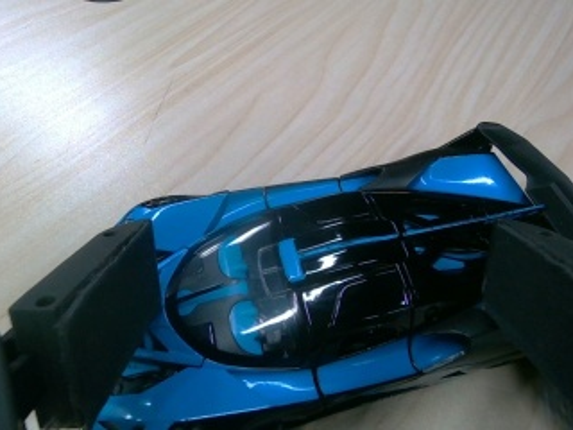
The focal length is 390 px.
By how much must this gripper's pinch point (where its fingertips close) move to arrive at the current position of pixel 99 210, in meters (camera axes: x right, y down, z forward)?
(-0.077, -0.009, 0.027)

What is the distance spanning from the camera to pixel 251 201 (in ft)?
0.381

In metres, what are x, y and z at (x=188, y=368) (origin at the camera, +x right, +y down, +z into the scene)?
(-0.023, 0.036, 0.090)

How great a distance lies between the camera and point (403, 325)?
9.2 cm

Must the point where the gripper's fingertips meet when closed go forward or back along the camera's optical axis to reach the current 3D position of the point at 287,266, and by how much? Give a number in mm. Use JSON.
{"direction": "back", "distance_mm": 20}

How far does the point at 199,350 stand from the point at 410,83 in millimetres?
161

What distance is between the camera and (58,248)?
0.131m

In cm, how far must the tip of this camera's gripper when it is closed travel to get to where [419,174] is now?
3.9

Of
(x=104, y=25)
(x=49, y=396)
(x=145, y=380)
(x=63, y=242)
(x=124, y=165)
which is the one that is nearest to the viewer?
(x=49, y=396)

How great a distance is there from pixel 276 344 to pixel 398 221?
4.4cm

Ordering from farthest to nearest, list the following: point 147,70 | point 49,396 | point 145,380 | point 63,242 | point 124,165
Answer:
point 147,70, point 124,165, point 63,242, point 145,380, point 49,396

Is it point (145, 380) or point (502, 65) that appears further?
point (502, 65)

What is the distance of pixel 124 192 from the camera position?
14.5 cm

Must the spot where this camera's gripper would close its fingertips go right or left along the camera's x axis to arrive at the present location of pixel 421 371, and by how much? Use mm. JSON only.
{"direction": "right", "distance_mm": 24}

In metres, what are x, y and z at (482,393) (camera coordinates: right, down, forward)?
(0.056, 0.051, 0.112)

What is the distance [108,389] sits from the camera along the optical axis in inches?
2.70

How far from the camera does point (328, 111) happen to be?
17.6 centimetres

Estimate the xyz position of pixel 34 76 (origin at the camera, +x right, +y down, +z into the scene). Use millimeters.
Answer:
(-119, -66, 181)

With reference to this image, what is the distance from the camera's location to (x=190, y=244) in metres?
0.108

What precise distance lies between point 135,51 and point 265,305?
163 millimetres

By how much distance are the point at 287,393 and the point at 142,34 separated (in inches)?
7.67

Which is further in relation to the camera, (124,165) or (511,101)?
(511,101)

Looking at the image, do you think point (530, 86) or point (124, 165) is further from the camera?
point (530, 86)

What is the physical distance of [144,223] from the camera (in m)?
0.087

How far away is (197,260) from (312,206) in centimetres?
3.5

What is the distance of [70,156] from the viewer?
15.4cm
